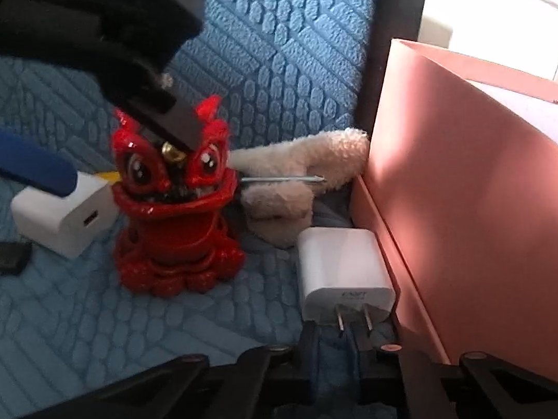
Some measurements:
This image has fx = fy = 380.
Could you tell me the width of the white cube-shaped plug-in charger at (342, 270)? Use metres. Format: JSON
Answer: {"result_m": 0.041}
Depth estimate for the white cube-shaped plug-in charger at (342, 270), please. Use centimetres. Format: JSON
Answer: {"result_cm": 17.6}
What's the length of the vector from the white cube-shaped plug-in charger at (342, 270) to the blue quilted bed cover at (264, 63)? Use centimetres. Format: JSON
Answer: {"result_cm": 14.0}
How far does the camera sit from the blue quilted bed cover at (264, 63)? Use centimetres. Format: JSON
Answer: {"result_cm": 21.9}
